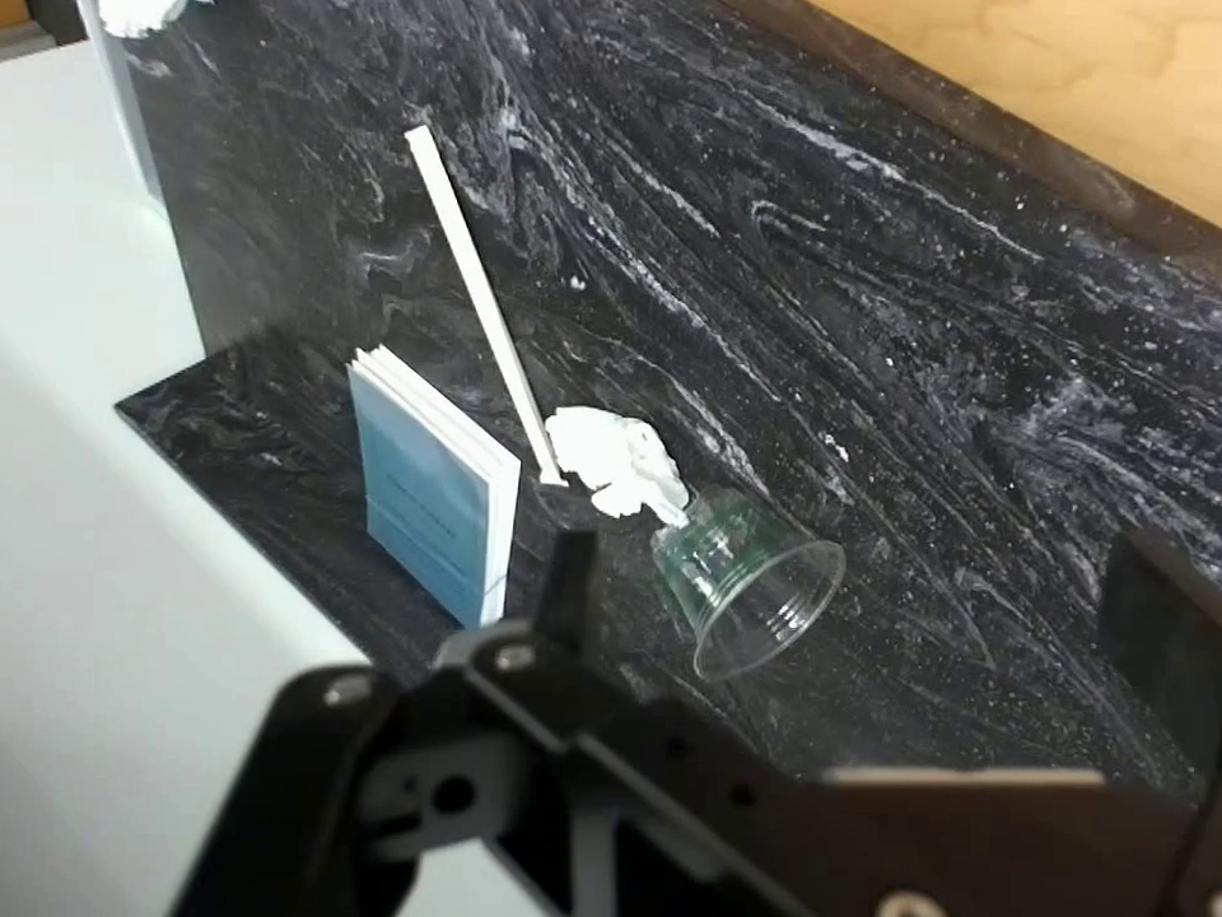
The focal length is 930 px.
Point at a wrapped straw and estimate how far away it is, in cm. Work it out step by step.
Position in the image: (480, 299)
Edges: (415, 127), (556, 484)
Apparent size = √((556 − 415)² + (484 − 127)²) = 384 px
Real size ≈ 24.2 cm
Depth = focal length × real size / apparent size = 930 × 24.2 / 384 = 58.6 cm
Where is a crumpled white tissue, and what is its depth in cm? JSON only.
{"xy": [616, 460], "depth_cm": 53.8}
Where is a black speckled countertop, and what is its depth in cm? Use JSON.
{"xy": [932, 319], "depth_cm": 38.8}
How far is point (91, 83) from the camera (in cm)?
123.8
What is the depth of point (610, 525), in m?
0.628
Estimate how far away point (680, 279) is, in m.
0.473
